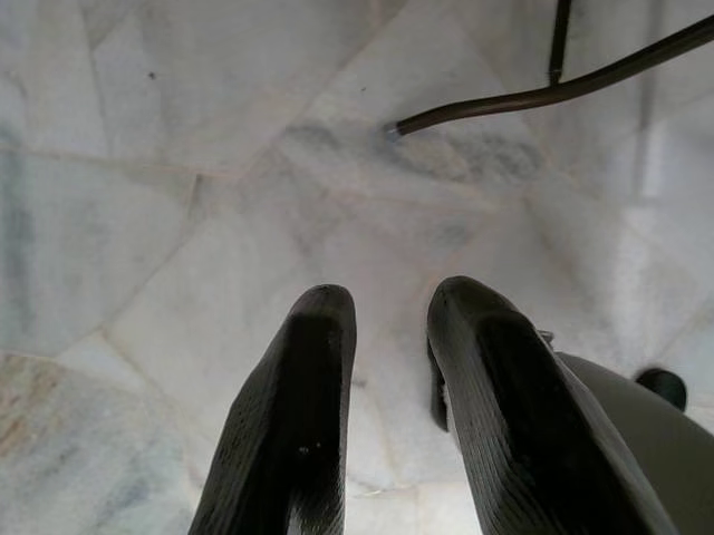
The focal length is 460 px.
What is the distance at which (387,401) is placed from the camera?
643 millimetres

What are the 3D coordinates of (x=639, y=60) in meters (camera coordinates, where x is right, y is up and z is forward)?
(0.282, 0.206, 0.455)

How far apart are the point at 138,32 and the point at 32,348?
0.52 meters

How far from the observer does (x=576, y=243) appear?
25.86 inches

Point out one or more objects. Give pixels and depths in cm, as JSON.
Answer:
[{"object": "dark metal counter leg", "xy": [534, 96], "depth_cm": 53.9}, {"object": "pale tiled floor", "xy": [166, 166], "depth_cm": 69.6}]

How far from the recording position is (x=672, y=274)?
648 millimetres

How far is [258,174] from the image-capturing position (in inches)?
27.04

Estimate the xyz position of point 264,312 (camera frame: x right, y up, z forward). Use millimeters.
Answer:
(-140, -71, 666)

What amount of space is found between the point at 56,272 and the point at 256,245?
31.2 centimetres

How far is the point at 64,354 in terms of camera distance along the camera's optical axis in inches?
26.61

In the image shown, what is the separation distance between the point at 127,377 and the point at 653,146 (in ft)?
2.78

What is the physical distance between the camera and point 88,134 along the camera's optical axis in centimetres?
71.1

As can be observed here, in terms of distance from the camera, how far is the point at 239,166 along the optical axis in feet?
2.26

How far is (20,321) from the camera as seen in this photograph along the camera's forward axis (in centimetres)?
68.4

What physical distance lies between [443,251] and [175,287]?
0.40 m

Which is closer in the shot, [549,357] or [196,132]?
[549,357]

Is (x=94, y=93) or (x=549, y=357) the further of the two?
(x=94, y=93)

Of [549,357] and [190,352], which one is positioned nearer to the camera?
[549,357]
